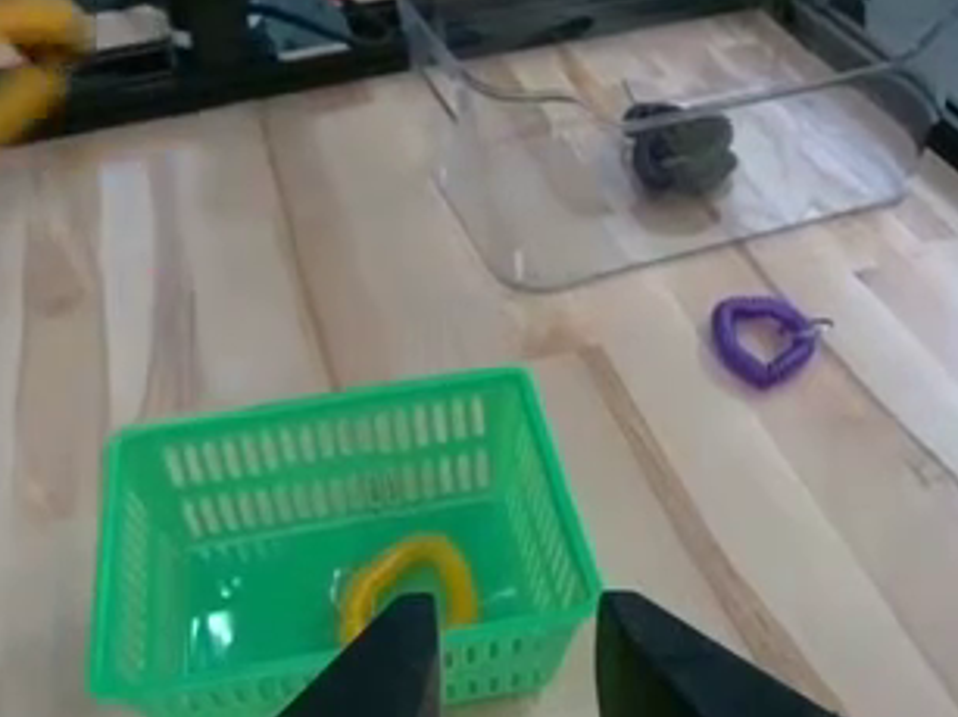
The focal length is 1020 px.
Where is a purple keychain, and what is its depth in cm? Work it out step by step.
Position in the image: (769, 307)
Edge pixels: (712, 314), (807, 361)
Size in pixels = √((807 - 712)² + (361 - 314)²) = 106 px
Real size ≈ 4.7 cm
Distance from the camera = focal length · real size / size in pixels = 1020 · 4.7 / 106 = 45.2 cm
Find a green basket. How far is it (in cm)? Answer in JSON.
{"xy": [269, 494], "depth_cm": 38.3}
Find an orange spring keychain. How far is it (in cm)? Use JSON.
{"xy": [20, 14], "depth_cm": 24.6}
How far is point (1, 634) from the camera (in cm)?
37.3
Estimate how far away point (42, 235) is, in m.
0.56
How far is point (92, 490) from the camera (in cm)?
42.0
